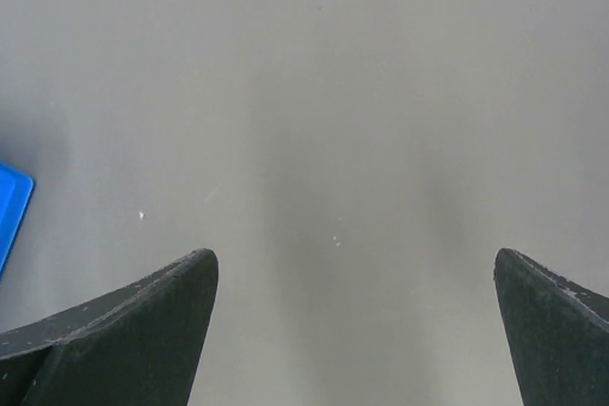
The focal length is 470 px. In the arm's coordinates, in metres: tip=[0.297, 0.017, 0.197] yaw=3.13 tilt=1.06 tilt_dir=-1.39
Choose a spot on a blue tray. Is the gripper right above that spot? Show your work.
Blue tray: at (10, 186)
Where the gripper would land: (441, 265)
Gap right in the image ≈ -0.390 m
Gap up in the image ≈ 0.067 m
Image right, in the arm's axes = (cos(yaw), sin(yaw)) = (cos(3.13), sin(3.13)) = (-1.000, 0.012)
Image up, in the arm's axes = (-sin(yaw), cos(yaw)) = (-0.012, -1.000)
Move = gap right × image right + gap up × image up = -0.390 × (-1.000, 0.012) + 0.067 × (-0.012, -1.000) = (0.389, -0.072) m
Target = tip + move = (0.297, 0.017) + (0.389, -0.072) = (0.686, -0.055) m
Distance to move = √(0.389² + (-0.072)²) = 0.396 m
Lined up (within 0.02 m)? 0.396 ≥ 0.02, so no
